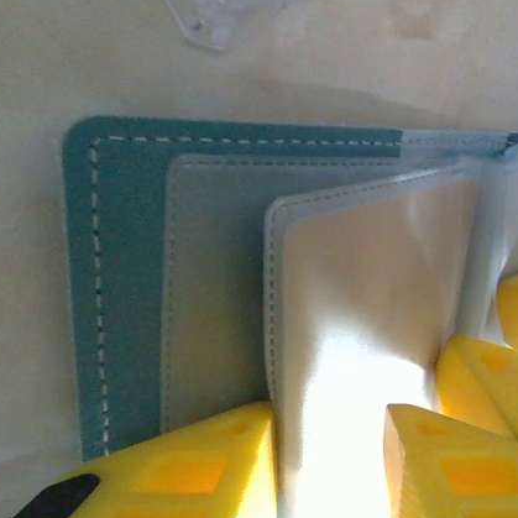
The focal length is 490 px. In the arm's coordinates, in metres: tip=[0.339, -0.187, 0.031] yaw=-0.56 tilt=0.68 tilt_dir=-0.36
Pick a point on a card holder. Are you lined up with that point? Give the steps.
Card holder: at (126, 318)
Going straight down, the gripper lands at: (320, 415)
Gap right in the image ≈ -0.032 m
Gap up in the image ≈ 0.028 m
Image right, in the arm's axes = (cos(yaw), sin(yaw)) = (cos(-0.56), sin(-0.56)) = (0.847, -0.531)
Image up, in the arm's axes = (-sin(yaw), cos(yaw)) = (0.531, 0.847)
Move = gap right · image right + gap up · image up = -0.032 · (0.847, -0.531) + 0.028 · (0.531, 0.847) = (-0.012, 0.041) m
Target = tip + move = (0.339, -0.187) + (-0.012, 0.041) = (0.327, -0.146) m
Length of the move = √((-0.012)² + 0.041²) = 0.043 m
Lined up (within 0.02 m)? 0.043 ≥ 0.02, so no
